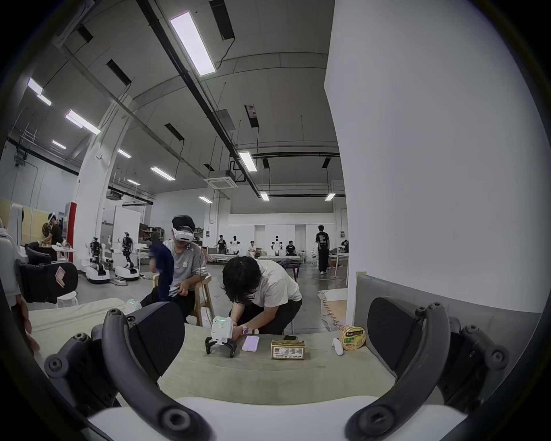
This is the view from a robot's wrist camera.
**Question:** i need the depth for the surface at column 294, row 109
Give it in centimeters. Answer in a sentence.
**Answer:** The camera sees the surface at column 294, row 109 at a depth of 455.0 centimeters.

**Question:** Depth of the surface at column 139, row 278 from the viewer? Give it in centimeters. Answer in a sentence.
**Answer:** Measured from the camera, the surface at column 139, row 278 is 305.3 centimeters away.

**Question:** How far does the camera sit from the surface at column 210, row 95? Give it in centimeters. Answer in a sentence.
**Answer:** In camera coordinates, the surface at column 210, row 95 has a depth of 373.5 centimeters.

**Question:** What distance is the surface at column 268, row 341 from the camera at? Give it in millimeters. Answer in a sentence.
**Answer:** Along the camera's viewing axis, the surface at column 268, row 341 is 752 millimeters out.

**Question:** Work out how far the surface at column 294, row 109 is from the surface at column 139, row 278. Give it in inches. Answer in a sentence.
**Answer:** Taking depth into account, the surface at column 294, row 109 and the surface at column 139, row 278 are 266.4 inches apart.

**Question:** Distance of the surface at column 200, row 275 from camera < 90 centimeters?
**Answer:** no

